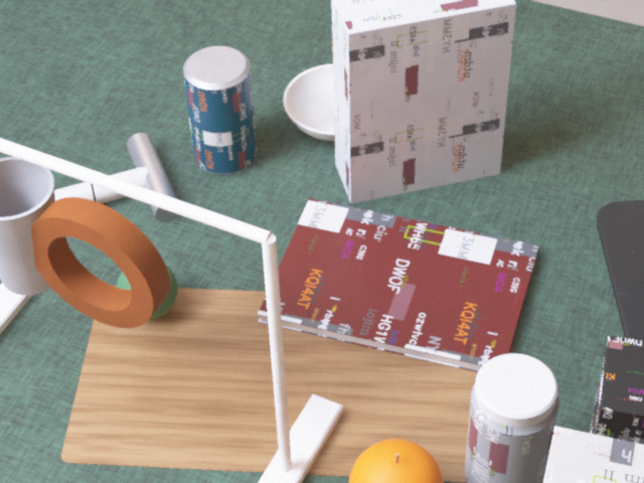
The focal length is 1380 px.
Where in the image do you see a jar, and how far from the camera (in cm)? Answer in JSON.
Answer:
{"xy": [511, 421], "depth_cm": 105.4}

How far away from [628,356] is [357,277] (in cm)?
44.9

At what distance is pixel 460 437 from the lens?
1193mm

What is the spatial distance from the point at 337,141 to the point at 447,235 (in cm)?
15.2

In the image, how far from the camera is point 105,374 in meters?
1.25

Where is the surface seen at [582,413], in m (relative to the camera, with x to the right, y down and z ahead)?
(0.228, 0.150, 1.208)

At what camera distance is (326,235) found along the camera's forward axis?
134.5 centimetres

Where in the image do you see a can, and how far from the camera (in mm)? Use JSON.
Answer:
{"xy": [220, 109], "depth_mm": 1356}

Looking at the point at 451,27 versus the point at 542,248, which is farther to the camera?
the point at 542,248

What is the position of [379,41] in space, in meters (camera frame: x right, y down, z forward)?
(0.052, -0.181, 1.250)

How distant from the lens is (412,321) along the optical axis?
1268 millimetres

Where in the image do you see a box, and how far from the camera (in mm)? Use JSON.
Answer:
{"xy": [419, 92], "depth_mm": 1306}

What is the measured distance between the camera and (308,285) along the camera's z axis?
4.271 feet

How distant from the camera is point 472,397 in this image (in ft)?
3.56

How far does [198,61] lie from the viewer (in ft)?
4.46

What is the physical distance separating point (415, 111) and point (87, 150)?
1.195 feet

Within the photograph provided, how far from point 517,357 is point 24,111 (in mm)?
674

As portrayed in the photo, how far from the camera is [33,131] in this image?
1479mm

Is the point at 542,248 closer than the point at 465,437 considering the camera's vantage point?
No

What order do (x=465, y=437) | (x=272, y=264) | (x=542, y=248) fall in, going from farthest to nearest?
1. (x=542, y=248)
2. (x=465, y=437)
3. (x=272, y=264)
